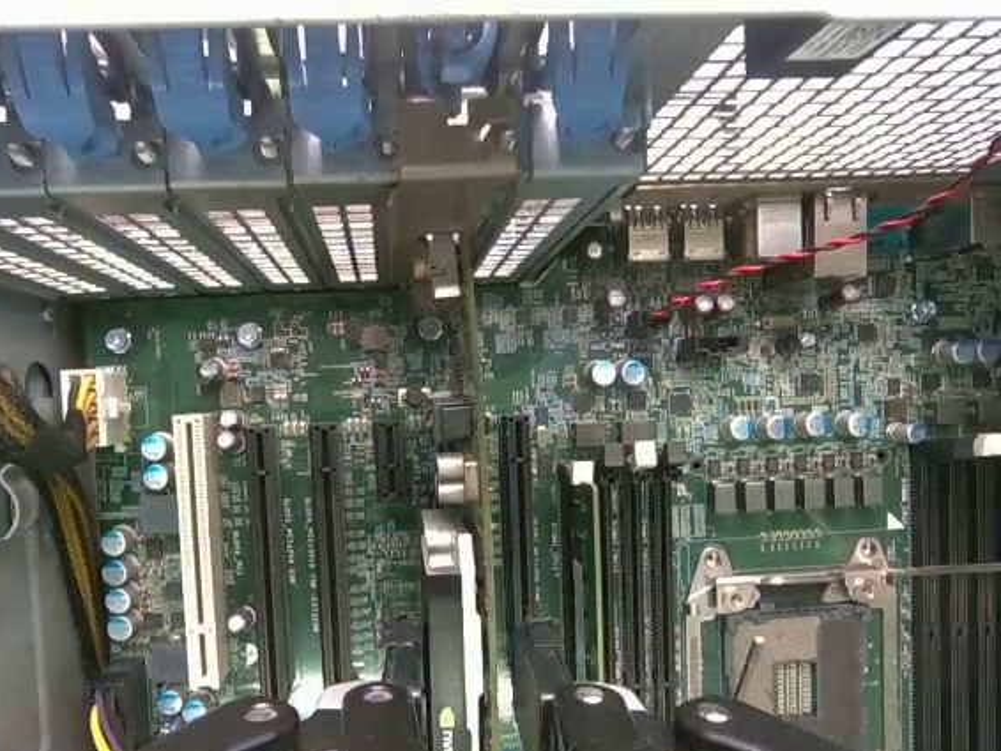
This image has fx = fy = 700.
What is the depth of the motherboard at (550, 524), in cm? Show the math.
Actual span ≈ 27.4 cm
Opposite edges: (104, 560), (916, 496)
Span in pixels = √((916 - 104)² + (560 - 496)²) = 815 px
Depth = focal length × actual span / span in pixels = 700 × 27.4 / 815 = 23.5 cm
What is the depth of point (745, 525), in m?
0.236
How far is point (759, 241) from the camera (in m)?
0.205
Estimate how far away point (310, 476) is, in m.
0.226
